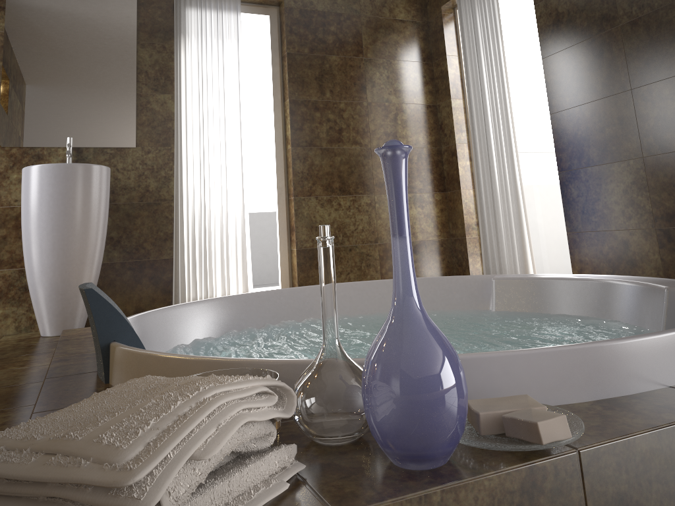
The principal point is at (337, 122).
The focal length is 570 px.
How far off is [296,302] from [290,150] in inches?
68.6

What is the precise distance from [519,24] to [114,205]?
10.8ft

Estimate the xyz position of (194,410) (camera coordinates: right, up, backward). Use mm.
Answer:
(-144, -290, -573)

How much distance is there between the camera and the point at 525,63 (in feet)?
14.7

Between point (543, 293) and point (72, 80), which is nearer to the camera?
point (543, 293)

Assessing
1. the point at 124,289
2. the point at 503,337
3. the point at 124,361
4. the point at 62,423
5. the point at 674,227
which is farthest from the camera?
the point at 124,289

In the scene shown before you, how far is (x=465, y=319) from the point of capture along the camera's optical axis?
2.14m

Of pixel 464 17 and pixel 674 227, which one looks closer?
pixel 674 227

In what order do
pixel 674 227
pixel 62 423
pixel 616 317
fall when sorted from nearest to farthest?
pixel 62 423, pixel 616 317, pixel 674 227

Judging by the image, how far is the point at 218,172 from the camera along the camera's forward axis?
379 centimetres

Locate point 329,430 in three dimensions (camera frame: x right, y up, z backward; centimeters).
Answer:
(-1, -42, -77)

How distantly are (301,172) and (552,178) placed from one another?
1.89 m

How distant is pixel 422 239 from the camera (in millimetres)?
4331

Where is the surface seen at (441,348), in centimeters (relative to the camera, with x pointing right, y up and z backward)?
(13, -28, -71)

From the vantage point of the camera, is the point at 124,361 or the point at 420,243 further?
the point at 420,243

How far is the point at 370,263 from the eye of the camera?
13.5ft

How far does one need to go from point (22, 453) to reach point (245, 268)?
324cm

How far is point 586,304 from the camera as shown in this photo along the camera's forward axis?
2066 mm

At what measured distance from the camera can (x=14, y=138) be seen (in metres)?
3.39

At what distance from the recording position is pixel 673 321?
5.34ft

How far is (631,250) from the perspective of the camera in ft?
9.68

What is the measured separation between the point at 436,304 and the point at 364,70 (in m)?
2.31

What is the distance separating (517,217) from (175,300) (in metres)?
2.21
